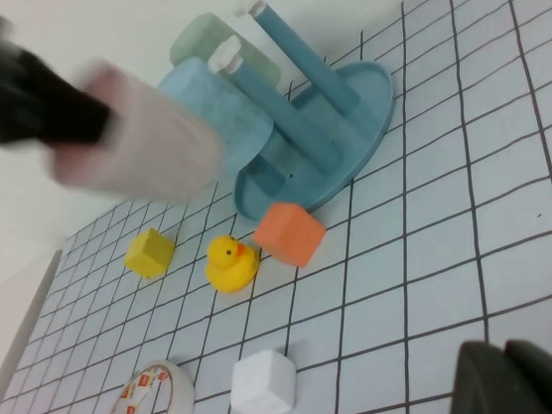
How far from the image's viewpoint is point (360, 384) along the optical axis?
0.365 meters

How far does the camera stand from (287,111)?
0.502 metres

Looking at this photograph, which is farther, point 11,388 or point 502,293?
point 11,388

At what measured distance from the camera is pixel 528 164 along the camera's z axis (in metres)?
0.382

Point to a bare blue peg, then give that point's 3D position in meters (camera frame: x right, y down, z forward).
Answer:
(301, 57), at (0.022, -0.131, 0.530)

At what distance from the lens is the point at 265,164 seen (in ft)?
1.871

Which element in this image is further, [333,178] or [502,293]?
[333,178]

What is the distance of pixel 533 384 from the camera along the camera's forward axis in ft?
0.314

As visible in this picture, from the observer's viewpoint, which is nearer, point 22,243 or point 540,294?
point 540,294

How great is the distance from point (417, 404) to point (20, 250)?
86.6 centimetres

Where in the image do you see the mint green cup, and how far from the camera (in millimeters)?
(204, 38), 532 millimeters

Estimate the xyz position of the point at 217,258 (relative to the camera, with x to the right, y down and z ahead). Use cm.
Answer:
(-4.9, 4.4, 50.5)

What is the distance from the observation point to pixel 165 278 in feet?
2.077

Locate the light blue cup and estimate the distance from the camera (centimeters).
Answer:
(212, 96), 48.7 centimeters

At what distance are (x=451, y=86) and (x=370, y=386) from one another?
10.02 inches

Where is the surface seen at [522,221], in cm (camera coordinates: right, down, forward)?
(14.3, 0.9, 35.8)

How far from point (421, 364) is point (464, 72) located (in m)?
0.252

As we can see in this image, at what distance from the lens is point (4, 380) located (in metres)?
0.822

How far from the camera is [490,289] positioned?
344 mm

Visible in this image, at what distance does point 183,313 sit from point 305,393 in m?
0.202
